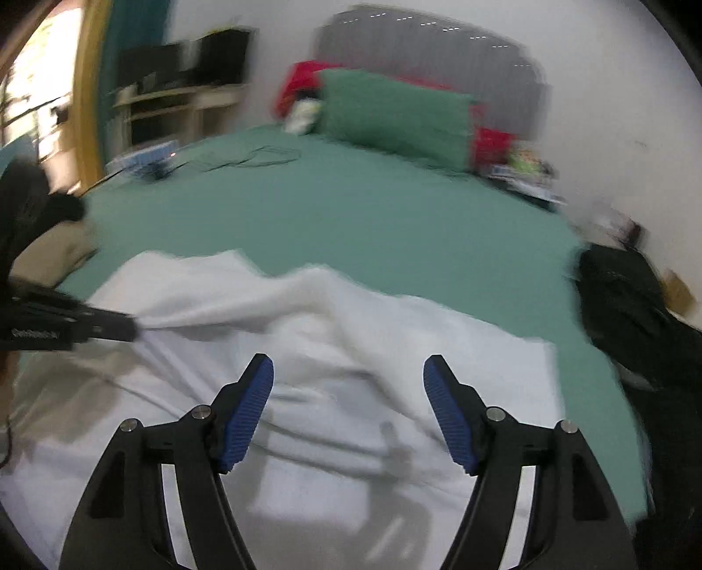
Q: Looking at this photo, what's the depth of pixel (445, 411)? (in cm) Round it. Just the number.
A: 9
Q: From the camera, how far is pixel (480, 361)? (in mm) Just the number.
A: 223
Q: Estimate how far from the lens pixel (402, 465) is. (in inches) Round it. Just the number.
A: 6
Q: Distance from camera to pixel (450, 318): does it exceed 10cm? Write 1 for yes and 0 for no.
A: 1
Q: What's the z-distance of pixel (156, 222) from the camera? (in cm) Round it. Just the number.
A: 32
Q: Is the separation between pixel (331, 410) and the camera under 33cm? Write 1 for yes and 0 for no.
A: 1
